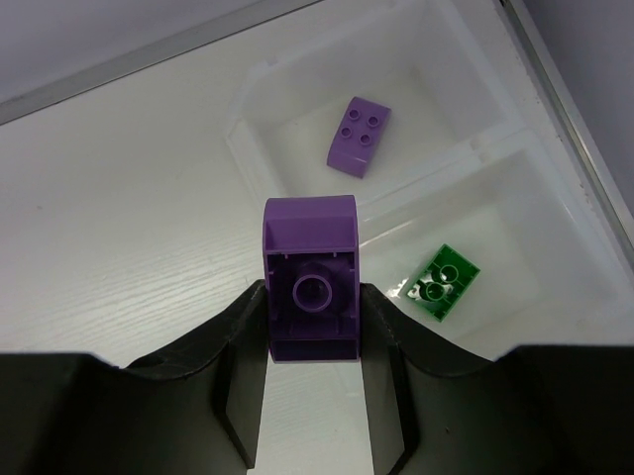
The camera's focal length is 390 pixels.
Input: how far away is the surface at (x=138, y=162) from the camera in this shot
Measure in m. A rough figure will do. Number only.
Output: 0.34
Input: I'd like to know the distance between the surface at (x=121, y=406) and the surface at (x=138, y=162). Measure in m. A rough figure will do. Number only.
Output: 0.34
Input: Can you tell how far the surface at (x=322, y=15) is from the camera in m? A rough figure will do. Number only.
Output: 0.35
